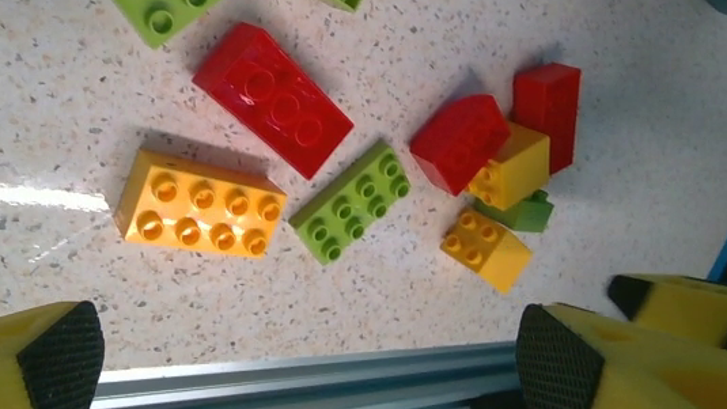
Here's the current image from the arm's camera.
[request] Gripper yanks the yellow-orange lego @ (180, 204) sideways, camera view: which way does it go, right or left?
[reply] right
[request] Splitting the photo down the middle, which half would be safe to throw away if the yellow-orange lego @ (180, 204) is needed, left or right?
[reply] right
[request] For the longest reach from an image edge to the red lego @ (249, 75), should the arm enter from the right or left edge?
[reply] right
